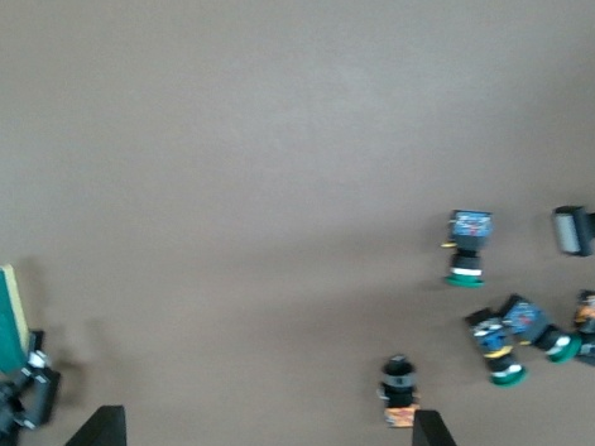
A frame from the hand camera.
Distance of point (17, 262) from the lens?
a: 1089 millimetres
b: 579 millimetres
Answer: b
Estimate the distance from the camera to point (196, 81).
a: 529 millimetres
b: 1141 millimetres
Answer: a
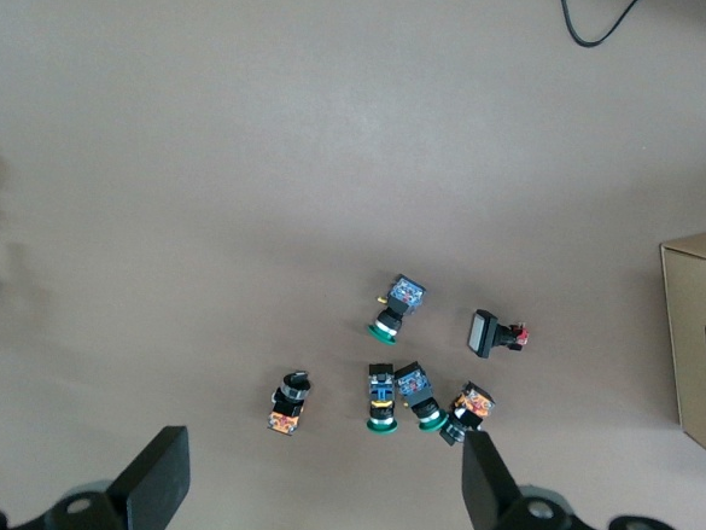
Distance of point (701, 505) from the lens?
a: 592 millimetres
b: 1256 millimetres
c: 132 millimetres
d: 280 millimetres
Answer: a
Estimate the distance from the camera to point (56, 44).
a: 266 millimetres
b: 525 millimetres
c: 134 millimetres
Answer: b
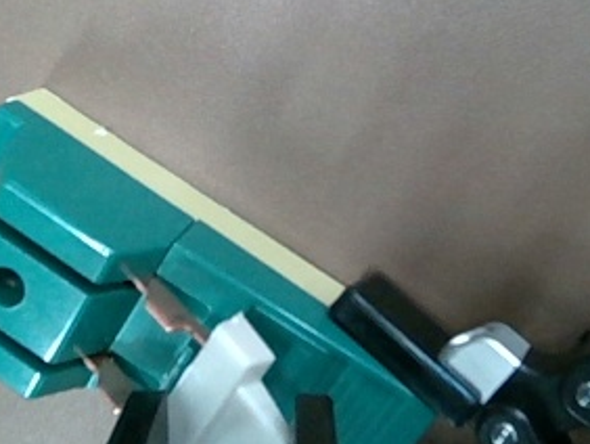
Distance of point (26, 258) from the lens?
a: 114 millimetres
b: 80 millimetres
c: 162 millimetres
d: 231 millimetres
Answer: c
Estimate the distance from the camera to point (70, 137).
a: 182 millimetres
b: 290 millimetres
Answer: a
